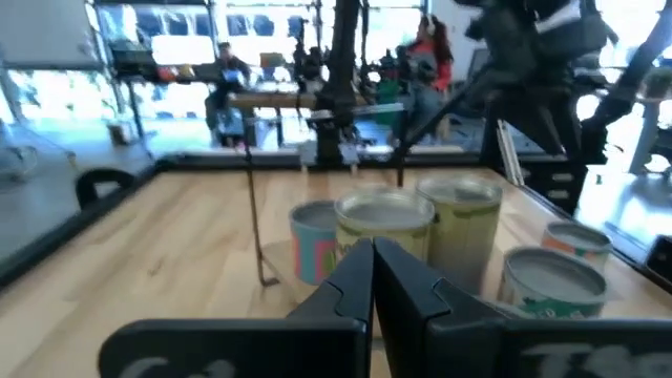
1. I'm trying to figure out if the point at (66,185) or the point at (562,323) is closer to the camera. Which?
The point at (562,323) is closest.
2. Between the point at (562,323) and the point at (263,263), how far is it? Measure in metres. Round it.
I'd say 0.4 meters.
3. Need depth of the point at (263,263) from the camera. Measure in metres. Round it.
Around 0.4 meters.
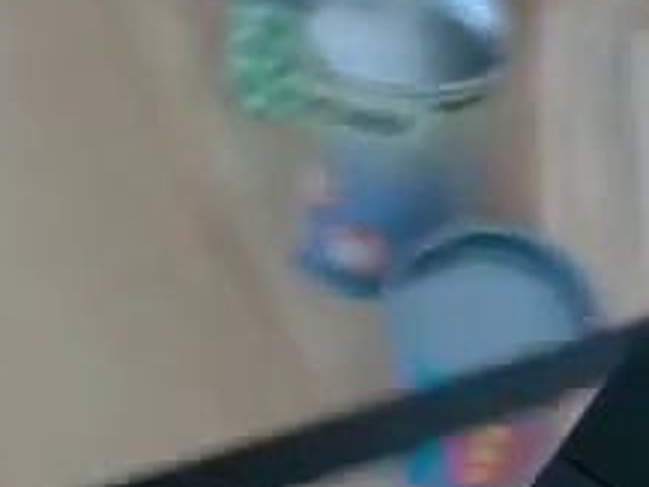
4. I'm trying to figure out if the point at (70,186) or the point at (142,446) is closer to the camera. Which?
The point at (142,446) is closest.
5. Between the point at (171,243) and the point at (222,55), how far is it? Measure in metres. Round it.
I'd say 0.1 meters.
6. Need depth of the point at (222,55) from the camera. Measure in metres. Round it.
Around 0.4 meters.
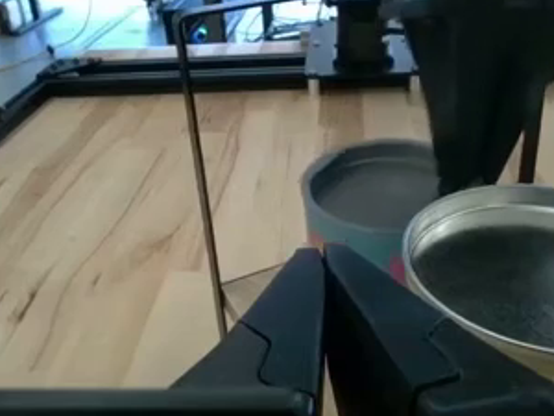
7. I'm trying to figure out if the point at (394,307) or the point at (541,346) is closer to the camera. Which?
The point at (394,307) is closest.
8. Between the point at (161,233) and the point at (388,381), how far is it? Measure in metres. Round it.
I'd say 0.4 meters.
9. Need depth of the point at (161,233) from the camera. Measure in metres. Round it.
Around 0.4 meters.
